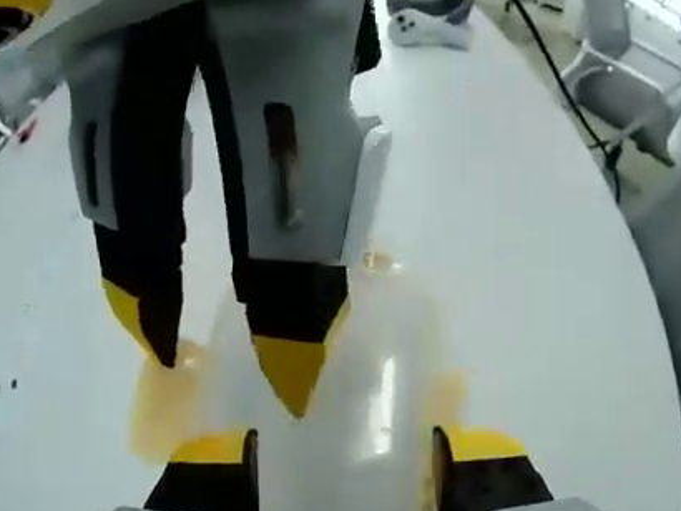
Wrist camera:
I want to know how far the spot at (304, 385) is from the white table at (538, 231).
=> Roughly 25.0 cm
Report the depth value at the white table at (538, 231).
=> Roughly 26.1 cm
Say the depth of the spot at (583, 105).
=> Roughly 95.0 cm
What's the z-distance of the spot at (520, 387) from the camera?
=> Roughly 19.4 cm
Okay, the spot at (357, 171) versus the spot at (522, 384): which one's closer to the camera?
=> The spot at (357, 171)
